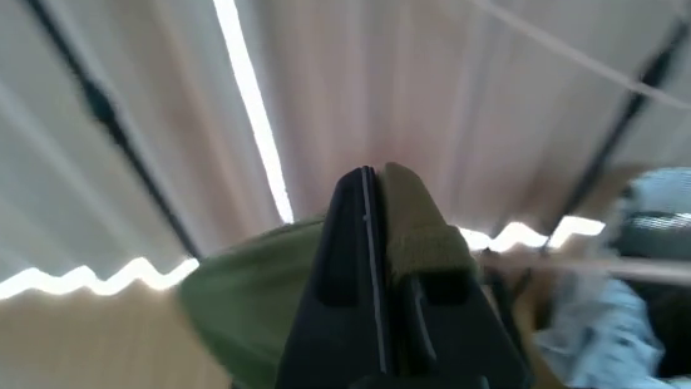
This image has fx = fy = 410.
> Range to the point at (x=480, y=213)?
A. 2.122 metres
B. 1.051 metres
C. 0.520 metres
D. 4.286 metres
B.
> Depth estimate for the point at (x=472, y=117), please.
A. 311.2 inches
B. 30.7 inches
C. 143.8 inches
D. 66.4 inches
B.
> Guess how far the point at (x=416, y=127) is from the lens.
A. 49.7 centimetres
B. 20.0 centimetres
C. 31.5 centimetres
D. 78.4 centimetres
D.
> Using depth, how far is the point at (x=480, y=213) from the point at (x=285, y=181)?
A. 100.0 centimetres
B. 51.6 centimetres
B.
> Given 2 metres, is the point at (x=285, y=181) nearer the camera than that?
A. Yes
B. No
A.
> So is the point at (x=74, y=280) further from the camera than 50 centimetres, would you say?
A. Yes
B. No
A.
